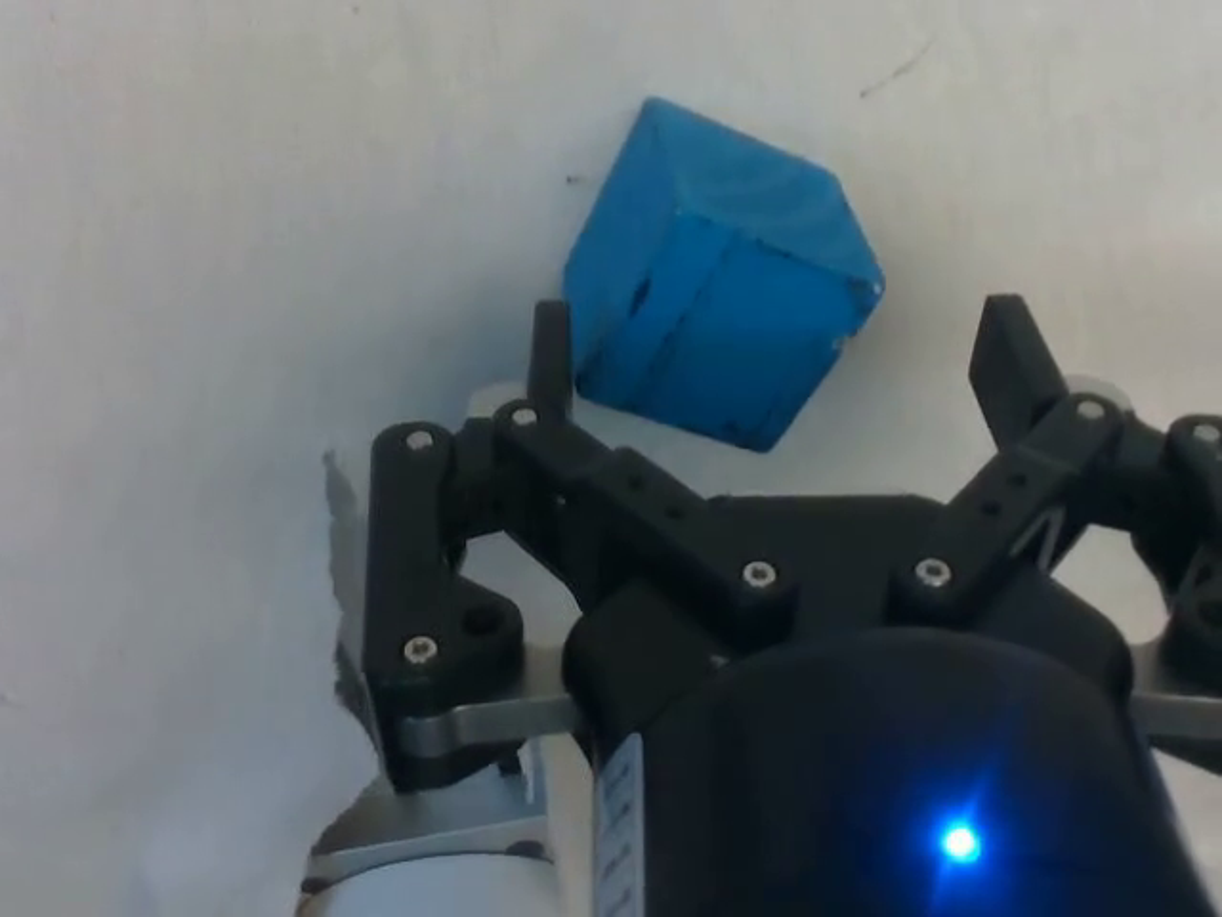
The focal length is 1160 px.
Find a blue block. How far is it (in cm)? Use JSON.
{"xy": [722, 276], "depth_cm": 23.1}
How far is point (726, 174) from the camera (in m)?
0.242
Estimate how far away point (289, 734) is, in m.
0.399
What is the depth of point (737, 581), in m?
0.134
